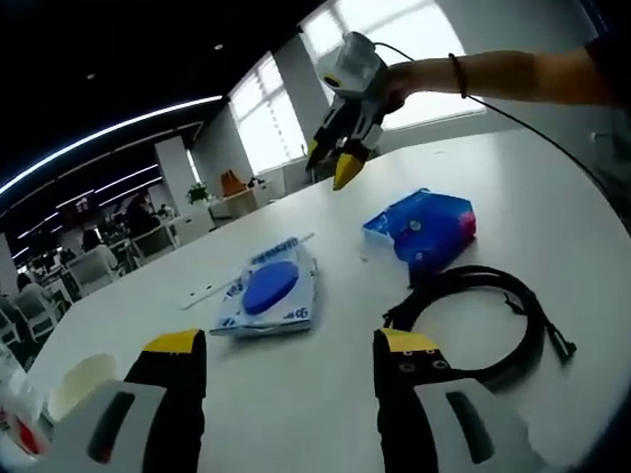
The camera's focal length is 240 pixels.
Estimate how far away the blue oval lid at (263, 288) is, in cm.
31.6
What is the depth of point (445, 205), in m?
0.247
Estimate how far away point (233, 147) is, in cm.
467.1
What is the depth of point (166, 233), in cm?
251.0
